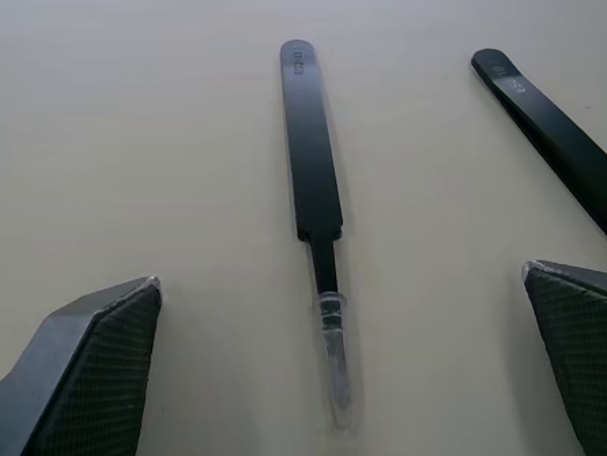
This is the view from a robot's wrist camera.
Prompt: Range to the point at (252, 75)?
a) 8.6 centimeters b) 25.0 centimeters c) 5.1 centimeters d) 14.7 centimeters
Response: d) 14.7 centimeters

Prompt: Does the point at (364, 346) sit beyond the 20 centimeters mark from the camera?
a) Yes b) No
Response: b) No

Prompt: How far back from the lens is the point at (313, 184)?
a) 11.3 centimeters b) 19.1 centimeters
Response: a) 11.3 centimeters

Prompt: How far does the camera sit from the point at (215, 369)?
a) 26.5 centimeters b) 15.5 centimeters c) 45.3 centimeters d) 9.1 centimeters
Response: d) 9.1 centimeters

